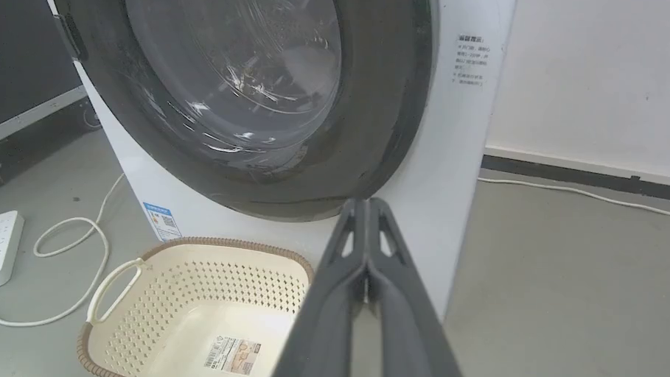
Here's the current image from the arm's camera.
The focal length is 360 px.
Input: Estimate how far from the lens the point at (47, 163) is. [mm]
Output: 1168 millimetres
Input: Pick the nearer of the door at pixel (389, 73) and the point at (621, 246).
Output: the door at pixel (389, 73)
Input: From the door at pixel (389, 73), how far is the point at (18, 110) in mm?
Output: 1180 millimetres
Input: Find the distance between the point at (18, 110) and the camera. [mm]
Output: 1033 millimetres
Input: quick q: the point at (664, 207) farther from cam than the point at (365, 77)?
Output: yes
Input: which is nearer, the point at (46, 249) or the point at (236, 262)
Output: the point at (236, 262)
Input: Tell me how far it is between the point at (236, 262) and the point at (47, 163). [mm]
Output: 936 millimetres
Input: Please determine how far apart the point at (621, 246) and the point at (664, 207) are. [mm]
Output: 203 millimetres
